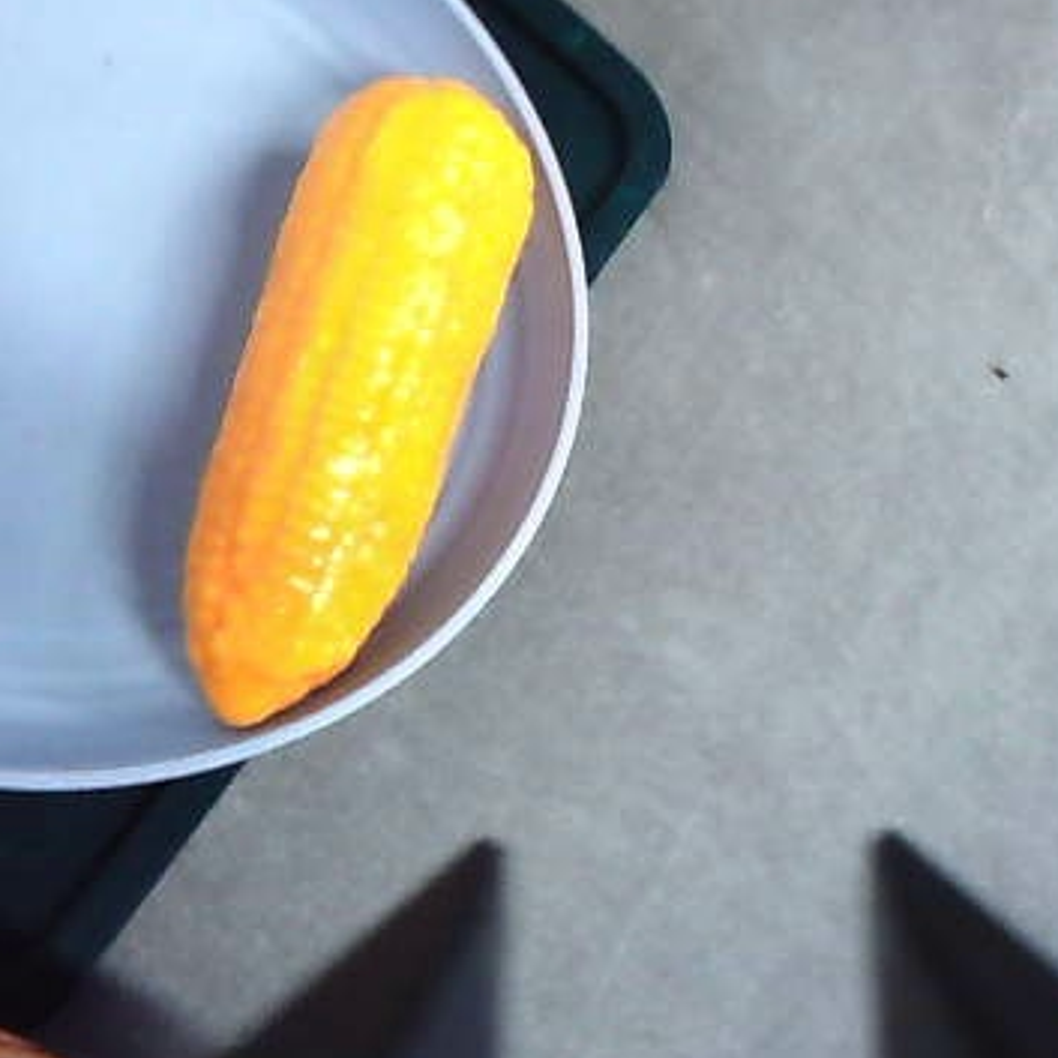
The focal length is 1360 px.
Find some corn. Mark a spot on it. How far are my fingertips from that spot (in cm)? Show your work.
Where the fingertips would meet: pixel (702, 874), depth: about 12.3 cm
Corn: pixel (361, 394), depth: about 25.9 cm
Ahead = object depth - fingertip depth = 25.9 - 12.3 = 13.6 cm
Right of the fingertips: about -6.4 cm
Down from the fingertips: about -5.9 cm
Distance = sqrt(ahead^2 + right^2 + down^2) = sqrt(13.6^2 + (-6.4)^2 + (-5.9)^2) = 16.1 cm
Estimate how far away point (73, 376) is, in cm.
28.2
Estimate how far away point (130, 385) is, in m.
0.29
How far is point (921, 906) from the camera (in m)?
0.10
